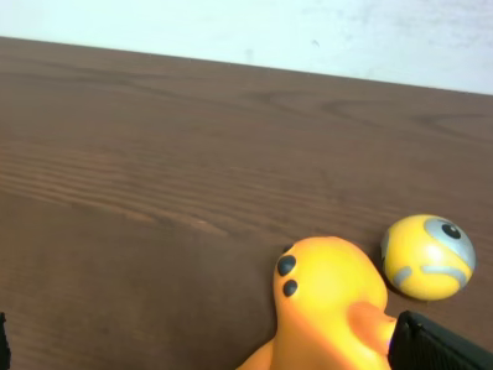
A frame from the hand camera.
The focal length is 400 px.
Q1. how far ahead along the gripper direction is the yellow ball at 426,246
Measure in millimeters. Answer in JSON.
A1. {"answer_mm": 143}

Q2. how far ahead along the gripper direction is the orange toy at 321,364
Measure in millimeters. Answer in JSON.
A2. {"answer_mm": 63}

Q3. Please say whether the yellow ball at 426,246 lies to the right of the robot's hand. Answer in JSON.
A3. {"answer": true}

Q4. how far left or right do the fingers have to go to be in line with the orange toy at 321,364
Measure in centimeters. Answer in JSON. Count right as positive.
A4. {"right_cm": 6.1}

